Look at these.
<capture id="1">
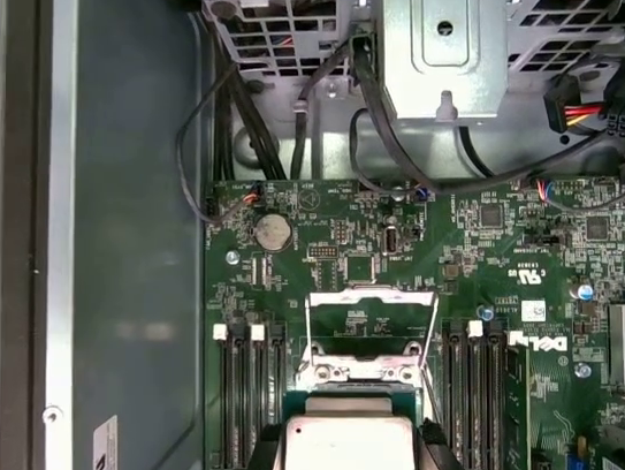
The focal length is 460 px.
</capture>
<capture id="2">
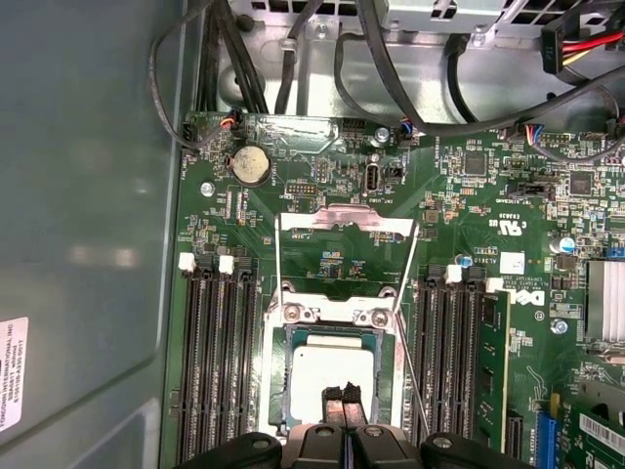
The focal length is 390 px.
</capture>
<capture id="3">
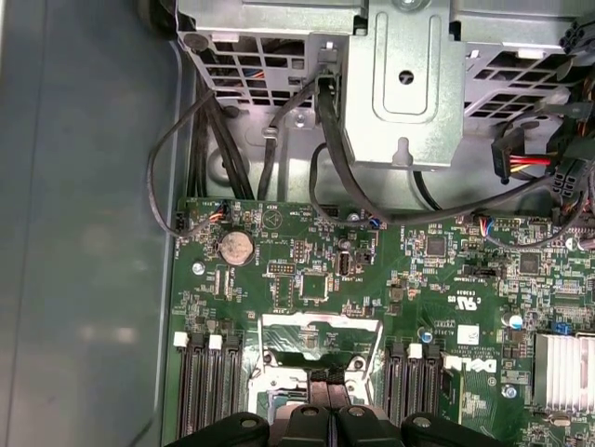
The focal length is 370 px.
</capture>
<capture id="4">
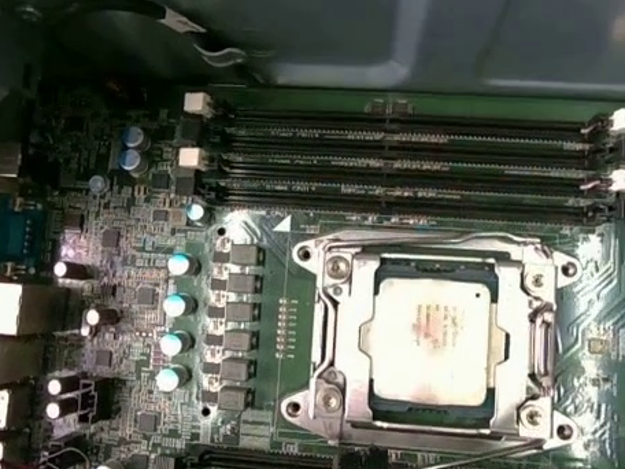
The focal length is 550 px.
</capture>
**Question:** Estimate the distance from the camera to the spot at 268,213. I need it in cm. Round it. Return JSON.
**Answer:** {"value_cm": 20}

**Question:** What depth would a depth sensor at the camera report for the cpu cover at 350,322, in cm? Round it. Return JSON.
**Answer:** {"value_cm": 19}

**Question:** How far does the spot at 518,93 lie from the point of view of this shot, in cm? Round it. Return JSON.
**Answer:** {"value_cm": 20}

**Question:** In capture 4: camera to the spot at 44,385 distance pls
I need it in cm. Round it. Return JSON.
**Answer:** {"value_cm": 20}

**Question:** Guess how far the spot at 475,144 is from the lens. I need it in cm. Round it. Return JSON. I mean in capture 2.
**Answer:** {"value_cm": 21}

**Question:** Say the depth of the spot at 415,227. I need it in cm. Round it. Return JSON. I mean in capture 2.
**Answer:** {"value_cm": 16}

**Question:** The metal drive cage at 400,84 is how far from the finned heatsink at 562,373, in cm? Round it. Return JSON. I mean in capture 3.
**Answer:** {"value_cm": 19}

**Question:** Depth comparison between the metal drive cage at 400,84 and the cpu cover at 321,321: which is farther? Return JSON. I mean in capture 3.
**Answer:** {"value": "cpu cover"}

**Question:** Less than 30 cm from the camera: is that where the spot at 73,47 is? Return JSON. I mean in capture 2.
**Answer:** {"value": true}

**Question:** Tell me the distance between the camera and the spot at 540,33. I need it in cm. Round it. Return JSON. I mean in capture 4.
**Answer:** {"value_cm": 16}

